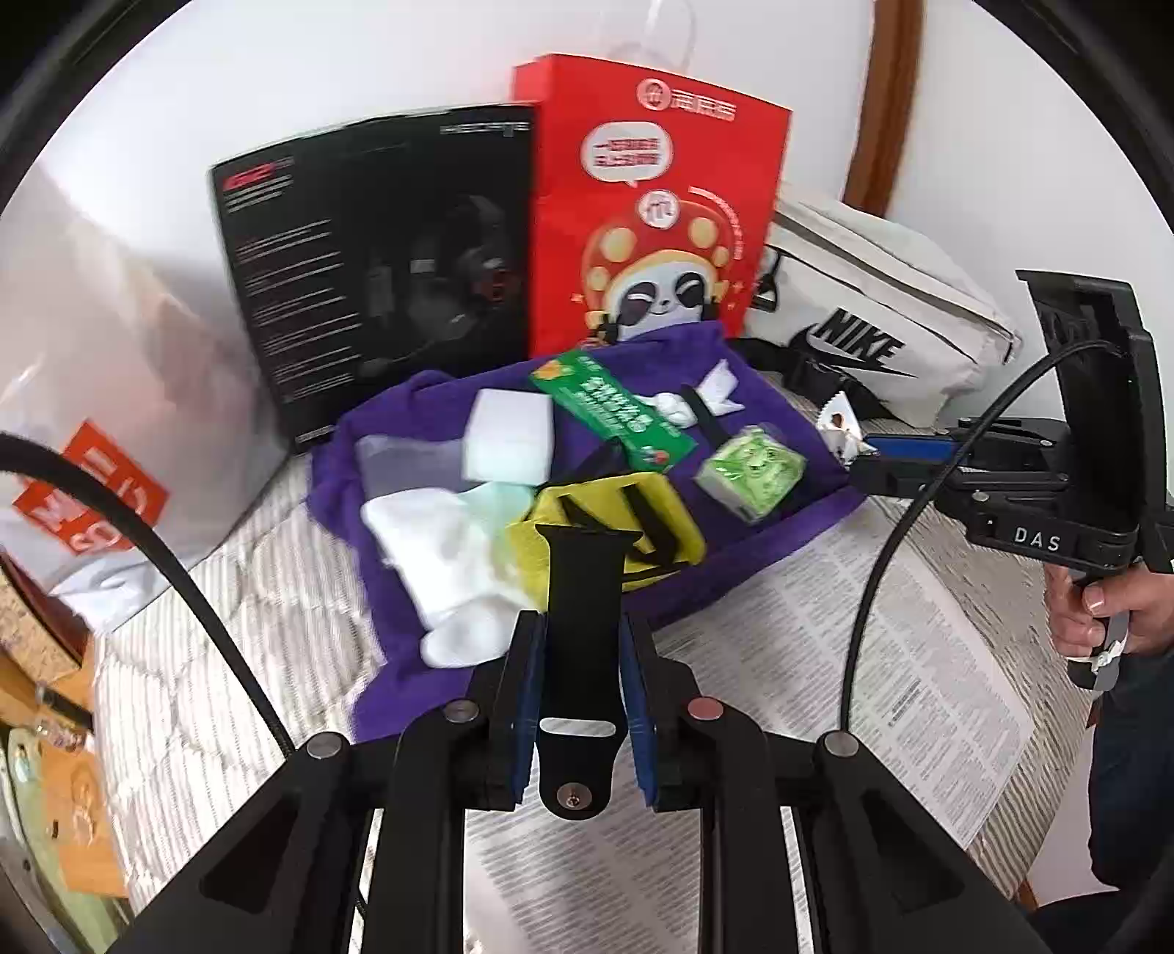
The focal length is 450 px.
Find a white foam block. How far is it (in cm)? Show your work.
Pixel: (511, 425)
Opposite edges: (464, 433), (552, 441)
Apparent span = √((552 - 464)² + (441 - 433)²) = 88 px
Real span ≈ 5.3 cm
Depth = focal length × real span / apparent span = 450 × 5.3 / 88 = 27.1 cm
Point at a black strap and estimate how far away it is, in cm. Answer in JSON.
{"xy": [813, 379], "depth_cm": 39.4}
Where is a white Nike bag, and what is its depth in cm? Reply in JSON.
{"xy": [853, 289], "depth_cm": 34.8}
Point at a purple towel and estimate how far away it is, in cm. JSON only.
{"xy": [430, 405], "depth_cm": 30.8}
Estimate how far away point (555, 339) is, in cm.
34.8
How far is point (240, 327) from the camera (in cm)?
22.4
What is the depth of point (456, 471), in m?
0.294
